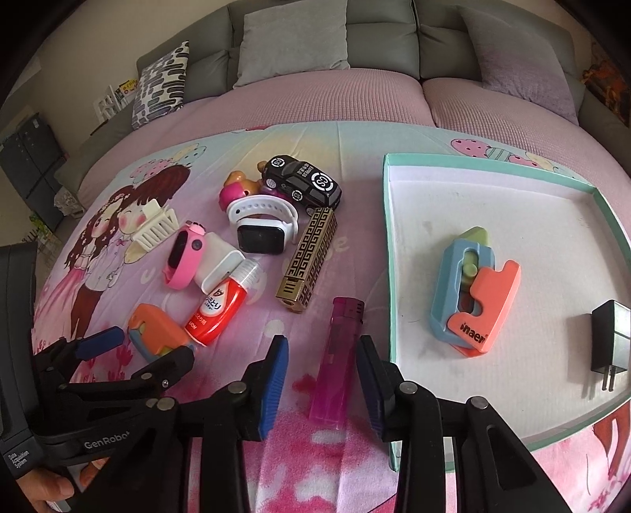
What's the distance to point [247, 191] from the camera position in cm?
Its depth is about 20.2 centimeters.
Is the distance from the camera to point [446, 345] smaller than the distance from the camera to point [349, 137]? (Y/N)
Y
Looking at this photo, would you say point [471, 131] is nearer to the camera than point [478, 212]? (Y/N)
N
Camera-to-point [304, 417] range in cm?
About 12.5 centimeters.
